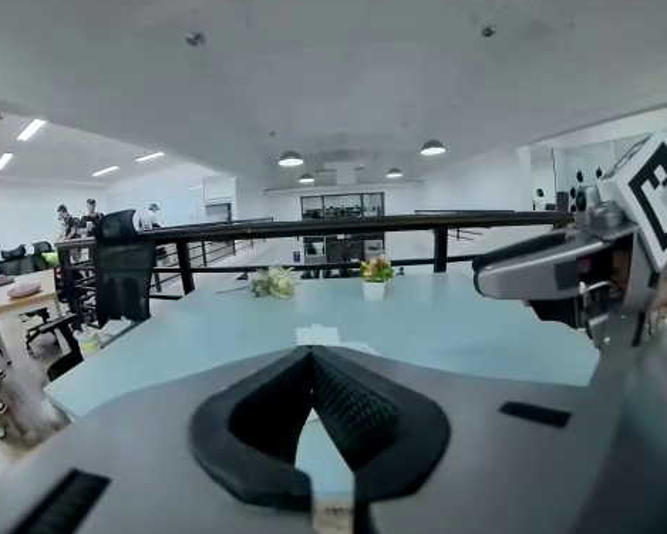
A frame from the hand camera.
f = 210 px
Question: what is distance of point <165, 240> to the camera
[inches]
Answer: roughly 38.3 in

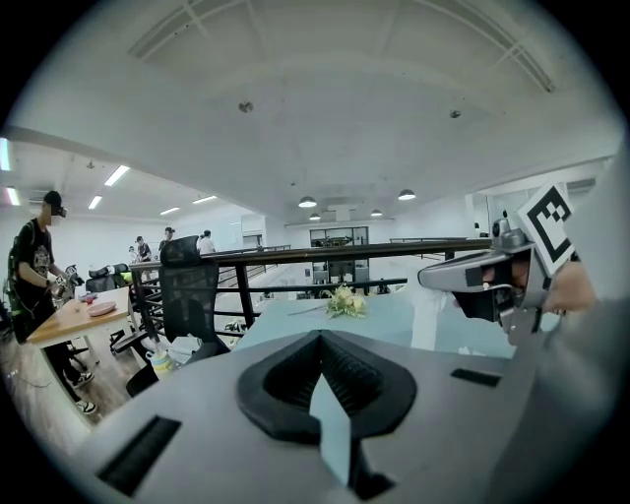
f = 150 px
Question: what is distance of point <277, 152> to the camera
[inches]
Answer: roughly 123.4 in

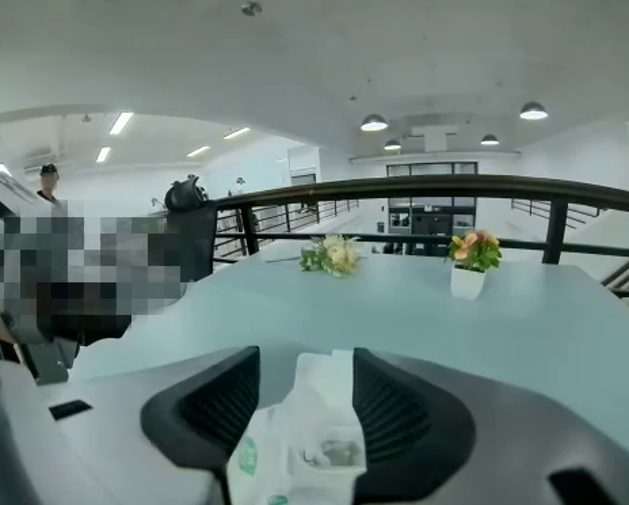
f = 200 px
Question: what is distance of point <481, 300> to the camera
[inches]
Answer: roughly 13.7 in

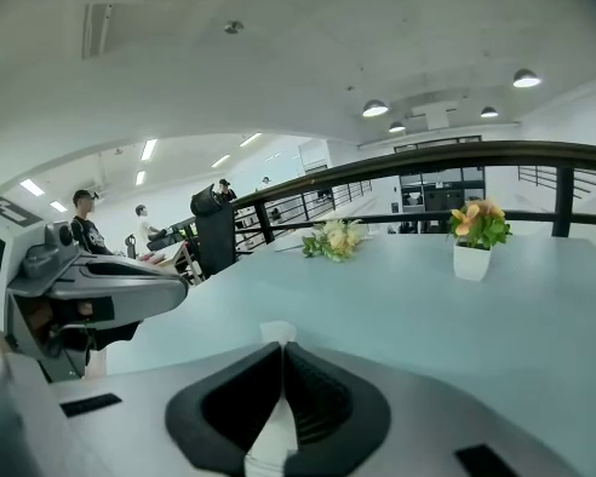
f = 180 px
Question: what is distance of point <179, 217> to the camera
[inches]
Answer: roughly 191.8 in

